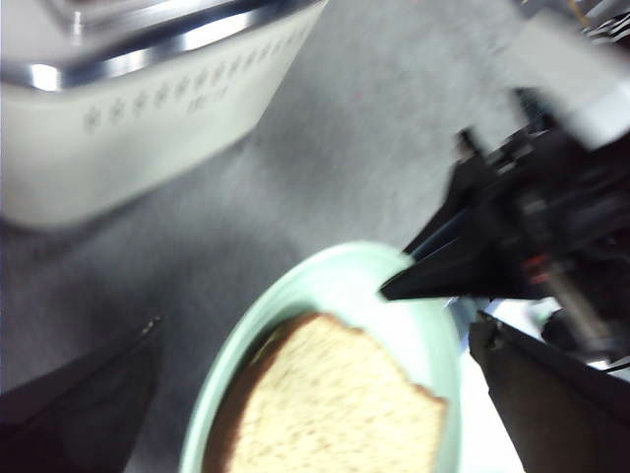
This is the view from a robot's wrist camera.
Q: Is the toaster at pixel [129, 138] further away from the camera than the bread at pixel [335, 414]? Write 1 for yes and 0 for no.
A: 1
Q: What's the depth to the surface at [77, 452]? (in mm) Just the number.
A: 88
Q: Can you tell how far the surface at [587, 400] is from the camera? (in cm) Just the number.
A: 8.4
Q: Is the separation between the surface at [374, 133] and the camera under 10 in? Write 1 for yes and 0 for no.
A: 0
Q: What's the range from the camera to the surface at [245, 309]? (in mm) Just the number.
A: 384
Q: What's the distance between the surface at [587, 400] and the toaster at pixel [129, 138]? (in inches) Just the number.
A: 10.4
